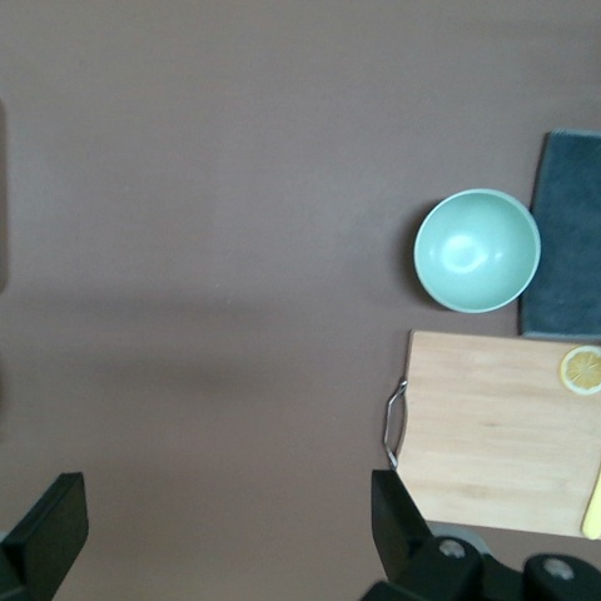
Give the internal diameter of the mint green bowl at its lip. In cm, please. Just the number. 12.3
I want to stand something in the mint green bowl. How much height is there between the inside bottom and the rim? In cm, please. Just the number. 3.8
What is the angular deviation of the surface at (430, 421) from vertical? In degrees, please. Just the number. 90
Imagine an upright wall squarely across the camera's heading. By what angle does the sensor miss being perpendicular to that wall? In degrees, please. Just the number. 6
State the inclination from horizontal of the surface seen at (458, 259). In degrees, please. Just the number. 2
